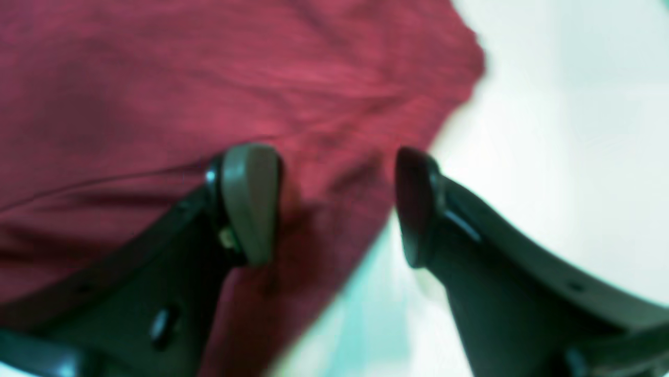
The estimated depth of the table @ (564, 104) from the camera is 14.9 cm.
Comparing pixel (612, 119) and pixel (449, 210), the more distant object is pixel (612, 119).
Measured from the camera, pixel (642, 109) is 15.7 cm away.
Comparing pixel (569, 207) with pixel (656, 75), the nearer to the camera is pixel (569, 207).
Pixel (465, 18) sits 15.9 cm from the camera.
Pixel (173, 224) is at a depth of 7.2 cm.
